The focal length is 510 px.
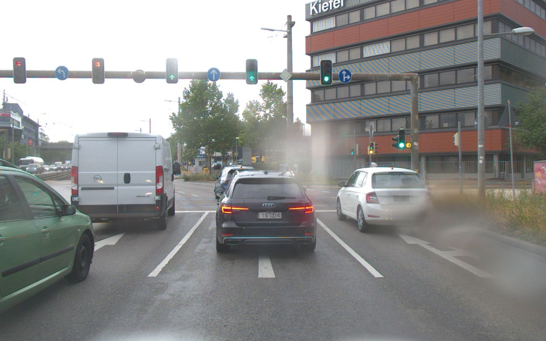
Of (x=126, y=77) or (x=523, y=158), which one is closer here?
(x=126, y=77)

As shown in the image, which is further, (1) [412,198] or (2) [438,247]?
(1) [412,198]

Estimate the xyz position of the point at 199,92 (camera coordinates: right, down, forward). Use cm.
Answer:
(-772, -783, 5302)

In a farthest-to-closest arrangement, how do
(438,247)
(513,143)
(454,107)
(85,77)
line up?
(454,107), (513,143), (85,77), (438,247)

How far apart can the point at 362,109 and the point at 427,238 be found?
45.9 m

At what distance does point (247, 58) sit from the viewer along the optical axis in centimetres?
2194

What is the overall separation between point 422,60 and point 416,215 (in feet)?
141

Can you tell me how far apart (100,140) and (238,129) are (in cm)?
4162

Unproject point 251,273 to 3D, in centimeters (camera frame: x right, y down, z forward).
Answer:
(-34, 153, 791)

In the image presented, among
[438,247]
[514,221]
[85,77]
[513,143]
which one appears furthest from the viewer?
[513,143]

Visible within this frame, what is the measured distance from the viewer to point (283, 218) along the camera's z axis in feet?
26.5

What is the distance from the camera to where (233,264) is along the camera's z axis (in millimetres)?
7944

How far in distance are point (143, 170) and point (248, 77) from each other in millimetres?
11463

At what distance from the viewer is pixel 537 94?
4410 centimetres

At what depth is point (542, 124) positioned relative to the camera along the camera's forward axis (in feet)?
134

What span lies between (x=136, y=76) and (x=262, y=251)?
51.4ft

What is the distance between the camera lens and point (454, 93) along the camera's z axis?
159 ft

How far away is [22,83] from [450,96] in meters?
39.0

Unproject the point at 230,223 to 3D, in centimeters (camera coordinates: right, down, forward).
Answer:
(-68, 80, 800)

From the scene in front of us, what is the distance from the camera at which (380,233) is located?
11227mm

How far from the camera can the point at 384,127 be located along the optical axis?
5444cm

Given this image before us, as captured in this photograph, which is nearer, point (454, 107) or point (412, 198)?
point (412, 198)

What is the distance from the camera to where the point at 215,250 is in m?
8.10
